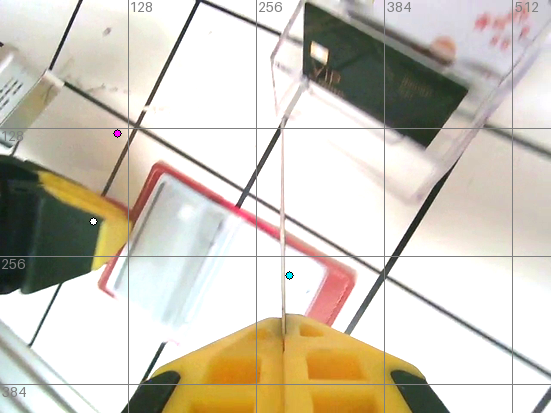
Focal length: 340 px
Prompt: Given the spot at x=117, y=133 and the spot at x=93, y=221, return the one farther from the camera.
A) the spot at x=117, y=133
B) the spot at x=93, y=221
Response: A) the spot at x=117, y=133

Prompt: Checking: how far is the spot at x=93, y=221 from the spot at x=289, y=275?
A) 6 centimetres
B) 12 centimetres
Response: B) 12 centimetres

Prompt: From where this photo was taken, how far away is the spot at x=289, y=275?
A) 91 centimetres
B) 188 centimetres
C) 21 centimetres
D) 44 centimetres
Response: C) 21 centimetres

